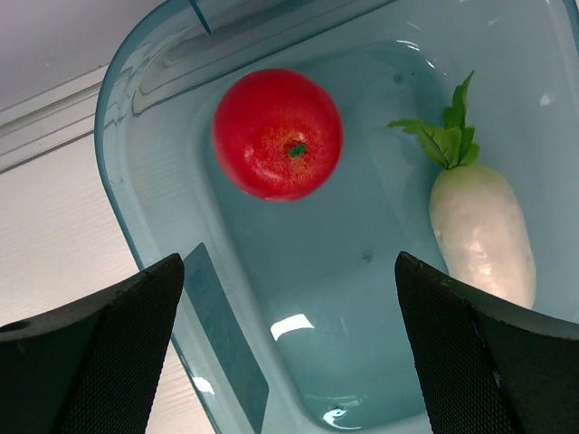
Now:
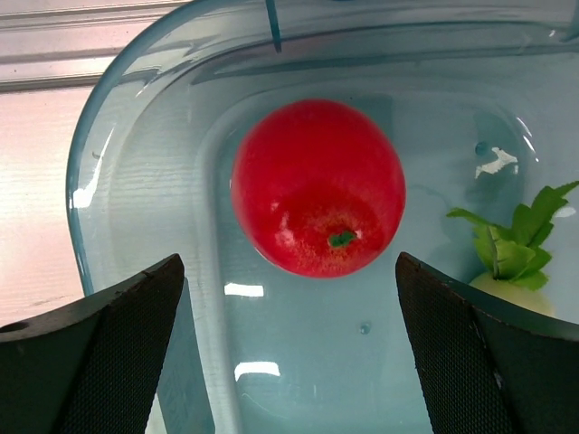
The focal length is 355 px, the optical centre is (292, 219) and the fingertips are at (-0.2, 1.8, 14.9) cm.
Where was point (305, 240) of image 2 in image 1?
[271, 159]
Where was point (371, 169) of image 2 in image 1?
[299, 95]
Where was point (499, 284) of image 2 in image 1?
[452, 172]
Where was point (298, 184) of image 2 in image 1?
[254, 124]
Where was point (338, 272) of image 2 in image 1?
[307, 181]
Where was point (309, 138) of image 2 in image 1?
[252, 91]
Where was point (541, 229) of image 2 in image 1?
[463, 115]
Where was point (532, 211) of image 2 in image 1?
[454, 108]
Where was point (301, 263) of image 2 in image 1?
[275, 179]
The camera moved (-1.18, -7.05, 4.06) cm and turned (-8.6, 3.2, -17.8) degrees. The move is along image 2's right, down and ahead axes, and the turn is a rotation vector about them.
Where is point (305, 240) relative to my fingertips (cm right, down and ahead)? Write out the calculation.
Match in image 1: (271, 159)
Lens distortion: small
Corrected for the turn = (271, 159) rotated by (8.6, -3.2, 17.8) degrees = (279, 96)
Disparity in y = 96 − 240 = -144 px
Pixels from centre = 96 − 219 = -123 px
Depth = (focal length × move down − pixels from centre × move ahead) ÷ disparity = (355 × (-7.05) − (-123) × 4.06) ÷ (-144) = (-2502.75 − (-499.38)) ÷ (-144) = -2003.37 ÷ (-144) = 13.9 cm
Right of the camera = (x − centre x) × depth ÷ focal length = (305 − 292) × 13.9 ÷ 355 = 0.5 cm
Down from the camera = (y − centre y) × depth ÷ focal length = (240 − 219) × 13.9 ÷ 355 = 0.8 cm
Offset = (right, down, depth) − fingertips = (0.5, 0.8, 13.9) − (-0.2, 1.8, 14.9) = (0.7, -1.0, -1.0) cm
Between the fingers? maybe
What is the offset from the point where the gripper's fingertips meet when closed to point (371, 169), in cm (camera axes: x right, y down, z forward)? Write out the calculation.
Match in image 1: (299, 95)
Lens distortion: small
Corrected for the turn = (299, 95) rotated by (8.6, -3.2, 17.8) degrees = (328, 38)
Disparity in y = 38 − 169 = -131 px
Pixels from centre = 38 − 219 = -181 px
Depth = (focal length × move down − pixels from centre × move ahead) ÷ disparity = (355 × (-7.05) − (-181) × 4.06) ÷ (-131) = (-2502.75 − (-734.86)) ÷ (-131) = -1767.89 ÷ (-131) = 13.5 cm
Right of the camera = (x − centre x) × depth ÷ focal length = (371 − 292) × 13.5 ÷ 355 = 3.0 cm
Down from the camera = (y − centre y) × depth ÷ focal length = (169 − 219) × 13.5 ÷ 355 = -1.9 cm
Offset = (right, down, depth) − fingertips = (3.0, -1.9, 13.5) − (-0.2, 1.8, 14.9) = (3.2, -3.7, -1.4) cm
Between the fingers? no
